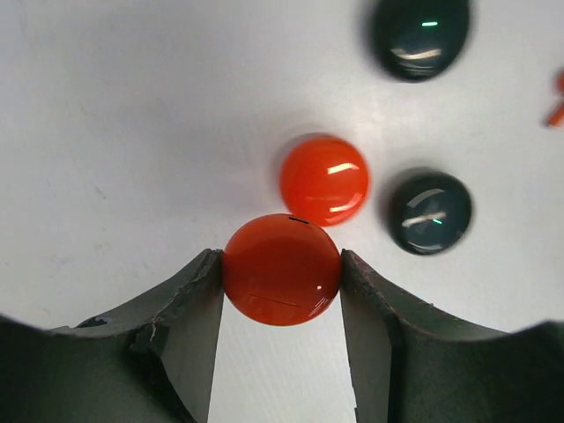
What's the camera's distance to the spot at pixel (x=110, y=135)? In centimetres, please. 18
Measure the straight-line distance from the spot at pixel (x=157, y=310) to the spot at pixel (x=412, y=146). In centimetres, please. 16
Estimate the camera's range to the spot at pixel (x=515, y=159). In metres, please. 0.20
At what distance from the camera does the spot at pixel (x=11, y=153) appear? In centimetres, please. 18
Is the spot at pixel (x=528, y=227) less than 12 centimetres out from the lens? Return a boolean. false
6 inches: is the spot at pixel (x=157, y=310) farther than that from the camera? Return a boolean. false
